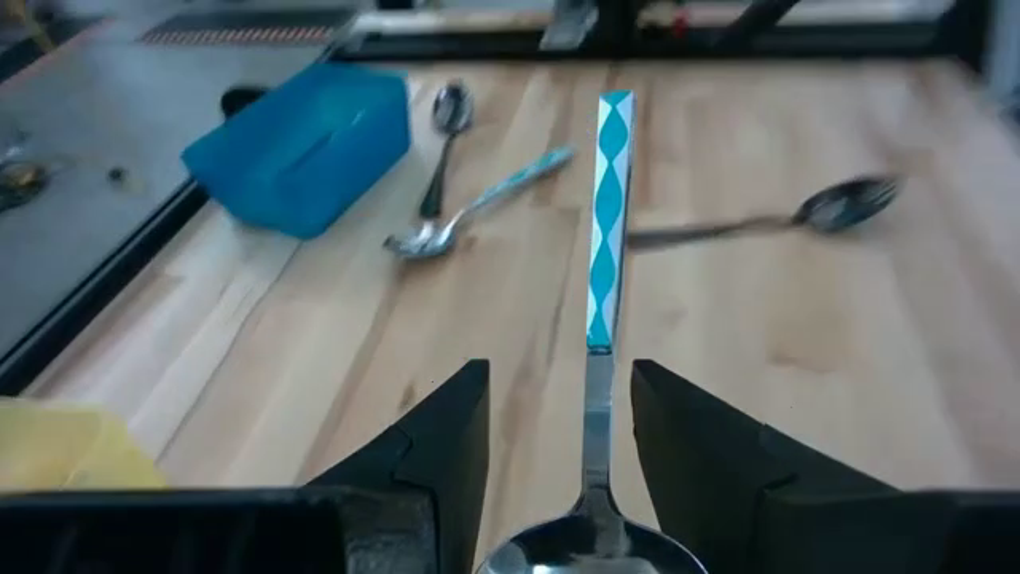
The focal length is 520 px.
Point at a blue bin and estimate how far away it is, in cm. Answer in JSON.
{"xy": [281, 196], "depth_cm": 40.2}
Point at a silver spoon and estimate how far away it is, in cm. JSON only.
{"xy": [426, 246], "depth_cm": 39.9}
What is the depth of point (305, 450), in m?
0.304
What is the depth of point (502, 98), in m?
0.579
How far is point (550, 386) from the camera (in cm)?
31.7
